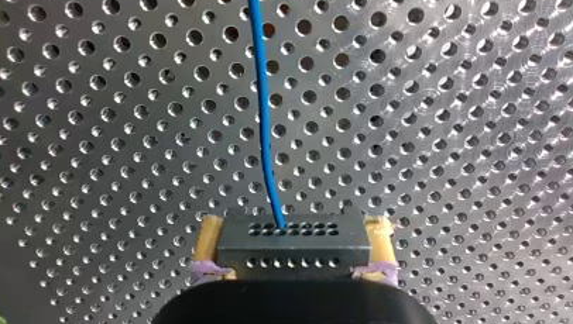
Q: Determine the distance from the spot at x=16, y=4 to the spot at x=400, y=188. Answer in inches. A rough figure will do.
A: 10
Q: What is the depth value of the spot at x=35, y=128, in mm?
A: 259
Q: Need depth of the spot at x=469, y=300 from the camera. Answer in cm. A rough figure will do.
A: 34
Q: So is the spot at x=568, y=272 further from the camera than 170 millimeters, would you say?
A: yes
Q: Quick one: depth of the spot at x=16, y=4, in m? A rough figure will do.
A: 0.22
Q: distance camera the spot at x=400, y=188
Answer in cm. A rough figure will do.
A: 28
